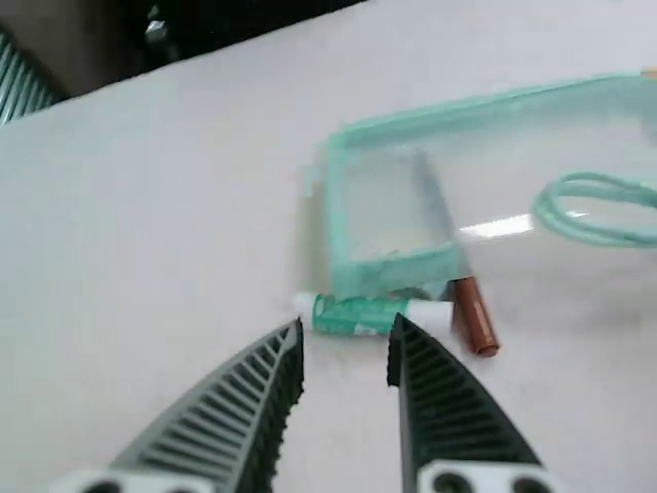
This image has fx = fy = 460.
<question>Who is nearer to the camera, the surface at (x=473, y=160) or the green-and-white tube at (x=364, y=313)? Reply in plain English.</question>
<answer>The green-and-white tube at (x=364, y=313) is the nearer one.</answer>
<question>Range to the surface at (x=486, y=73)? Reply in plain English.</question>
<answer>It's roughly 33.7 centimeters from the lens.</answer>
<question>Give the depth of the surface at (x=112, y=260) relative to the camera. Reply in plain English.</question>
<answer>Looks like 32.1 centimeters.</answer>
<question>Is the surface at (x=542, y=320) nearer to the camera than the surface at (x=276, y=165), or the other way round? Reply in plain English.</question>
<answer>The surface at (x=542, y=320) sits closer.</answer>
